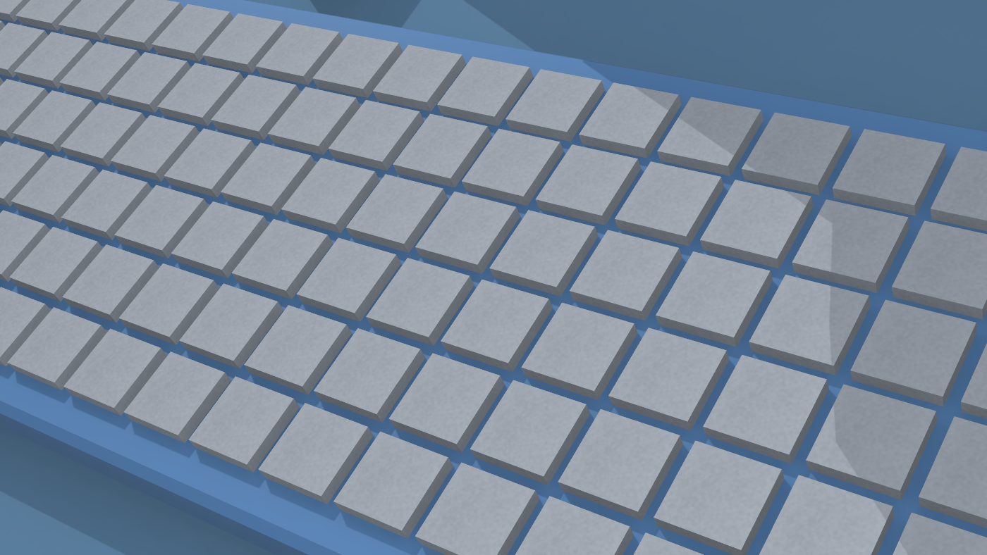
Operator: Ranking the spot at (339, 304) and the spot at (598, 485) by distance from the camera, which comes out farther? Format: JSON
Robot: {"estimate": "spot at (339, 304)"}
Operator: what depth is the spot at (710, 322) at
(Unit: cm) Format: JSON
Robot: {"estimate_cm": 25.1}
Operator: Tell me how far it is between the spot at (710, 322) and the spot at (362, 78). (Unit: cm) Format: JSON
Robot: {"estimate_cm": 11.8}
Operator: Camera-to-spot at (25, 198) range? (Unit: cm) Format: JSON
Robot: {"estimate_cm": 33.7}
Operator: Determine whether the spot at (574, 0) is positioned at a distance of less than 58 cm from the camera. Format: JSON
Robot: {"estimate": true}
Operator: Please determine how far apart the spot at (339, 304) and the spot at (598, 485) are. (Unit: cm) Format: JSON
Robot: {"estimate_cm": 7.4}
